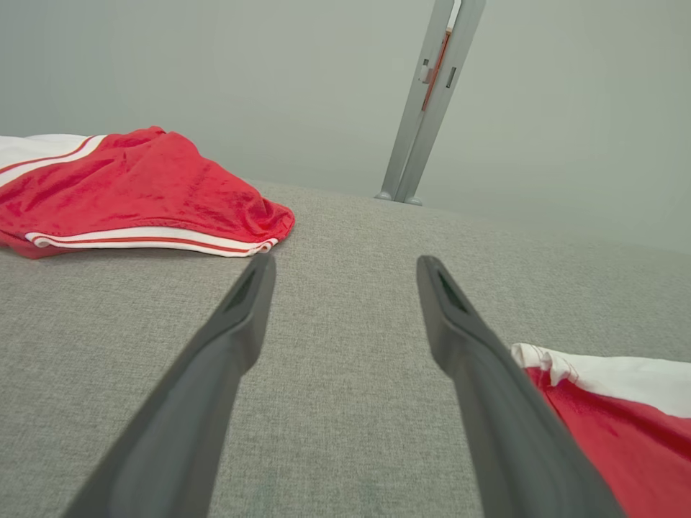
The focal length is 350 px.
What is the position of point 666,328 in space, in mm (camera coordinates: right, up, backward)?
(299, -65, -326)

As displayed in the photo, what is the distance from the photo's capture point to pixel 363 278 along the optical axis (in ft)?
0.95

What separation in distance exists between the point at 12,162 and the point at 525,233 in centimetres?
52.4

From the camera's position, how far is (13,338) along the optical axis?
193 millimetres

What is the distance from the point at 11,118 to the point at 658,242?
1446 millimetres

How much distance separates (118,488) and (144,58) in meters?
0.72

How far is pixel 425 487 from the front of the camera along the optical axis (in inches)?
7.07

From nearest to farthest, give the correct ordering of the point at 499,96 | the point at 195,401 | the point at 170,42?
the point at 195,401
the point at 170,42
the point at 499,96

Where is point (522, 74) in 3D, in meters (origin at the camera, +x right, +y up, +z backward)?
(0.317, 0.331, -0.614)

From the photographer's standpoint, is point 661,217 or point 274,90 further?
point 661,217

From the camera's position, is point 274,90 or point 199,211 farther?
point 274,90

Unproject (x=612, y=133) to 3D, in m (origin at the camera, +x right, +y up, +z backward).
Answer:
(0.534, 0.251, -0.687)

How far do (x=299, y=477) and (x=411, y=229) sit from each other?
265mm

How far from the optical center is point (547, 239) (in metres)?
0.44

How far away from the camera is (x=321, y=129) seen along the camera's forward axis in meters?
0.66

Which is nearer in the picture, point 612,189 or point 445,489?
point 445,489

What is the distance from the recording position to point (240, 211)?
0.951ft

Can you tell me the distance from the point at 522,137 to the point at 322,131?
1.286 feet

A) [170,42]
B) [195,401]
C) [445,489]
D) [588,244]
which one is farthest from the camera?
[170,42]

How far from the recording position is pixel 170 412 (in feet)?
0.20

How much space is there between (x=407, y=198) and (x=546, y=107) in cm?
30.8

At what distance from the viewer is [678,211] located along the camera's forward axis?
0.81 metres

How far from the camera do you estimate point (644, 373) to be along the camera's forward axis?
9.34 inches
